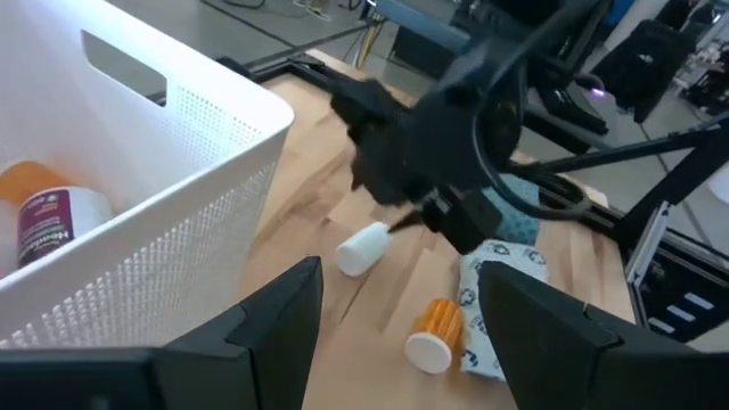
Please report the distance between the lens and the point at <267, 313>. Answer in mm. A rough figure will do. 70 mm
How far from the camera would you say the point at <31, 59> is in mm? A rough figure will do. 294 mm
How far off is the point at <641, 309> from whoever took this picture in mm? A rough figure will do. 594 mm
ok so the point at <363, 305> and the point at <84, 267>, which one is further away from the camera in this shot The point at <363, 305>
Let me know whether the point at <257, 90> is farther from the camera than 500 mm. No
How far back from the lens is the point at <525, 324> in mm? A rough figure will do. 80 mm
